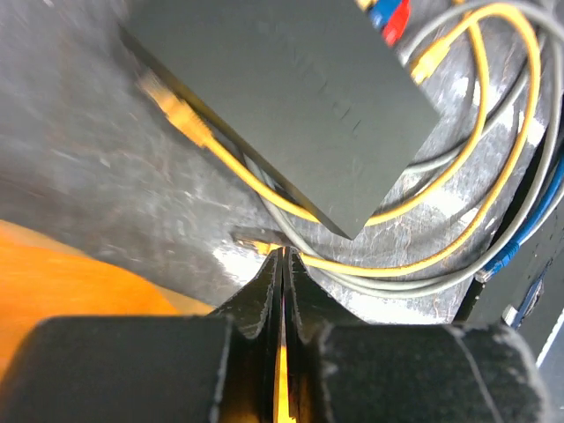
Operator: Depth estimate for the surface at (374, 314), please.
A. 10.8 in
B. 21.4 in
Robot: A
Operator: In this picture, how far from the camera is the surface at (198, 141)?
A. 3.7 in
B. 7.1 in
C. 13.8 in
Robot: B
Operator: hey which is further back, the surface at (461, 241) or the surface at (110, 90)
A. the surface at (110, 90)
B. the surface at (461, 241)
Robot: B
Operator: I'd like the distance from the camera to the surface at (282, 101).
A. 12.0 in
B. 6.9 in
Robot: B
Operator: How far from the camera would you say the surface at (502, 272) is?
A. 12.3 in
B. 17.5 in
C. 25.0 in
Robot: A
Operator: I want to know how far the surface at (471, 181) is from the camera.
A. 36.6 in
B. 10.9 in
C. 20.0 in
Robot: B
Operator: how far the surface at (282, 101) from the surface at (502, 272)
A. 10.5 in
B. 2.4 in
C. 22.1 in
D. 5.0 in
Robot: A
